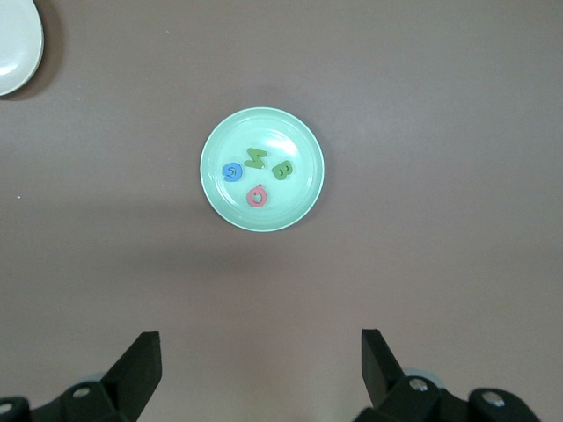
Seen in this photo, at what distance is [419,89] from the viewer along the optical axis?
0.545 meters

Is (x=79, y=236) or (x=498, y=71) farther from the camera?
(x=79, y=236)

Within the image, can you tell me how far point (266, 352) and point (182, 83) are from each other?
489 mm

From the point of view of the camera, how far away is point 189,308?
0.609 metres

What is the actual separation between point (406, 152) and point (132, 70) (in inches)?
18.43

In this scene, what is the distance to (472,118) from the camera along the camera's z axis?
551mm

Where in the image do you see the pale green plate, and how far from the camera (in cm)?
[224,202], 56.7 cm

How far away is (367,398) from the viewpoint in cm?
63.1

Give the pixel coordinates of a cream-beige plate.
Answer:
[13, 53]

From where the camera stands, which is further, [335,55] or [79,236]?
[79,236]

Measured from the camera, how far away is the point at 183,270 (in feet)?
1.963

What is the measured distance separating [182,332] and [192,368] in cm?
7.4

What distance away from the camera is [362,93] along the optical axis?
548 mm

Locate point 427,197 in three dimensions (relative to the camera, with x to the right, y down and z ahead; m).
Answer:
(0.242, -0.025, 0.572)

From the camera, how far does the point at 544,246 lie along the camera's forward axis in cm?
58.1

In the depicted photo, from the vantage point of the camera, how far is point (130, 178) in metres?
0.576

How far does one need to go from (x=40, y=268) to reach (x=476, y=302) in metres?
0.778

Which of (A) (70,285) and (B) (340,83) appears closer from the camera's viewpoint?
(B) (340,83)

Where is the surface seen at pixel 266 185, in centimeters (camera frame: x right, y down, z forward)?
(-2.9, -4.6, 56.9)
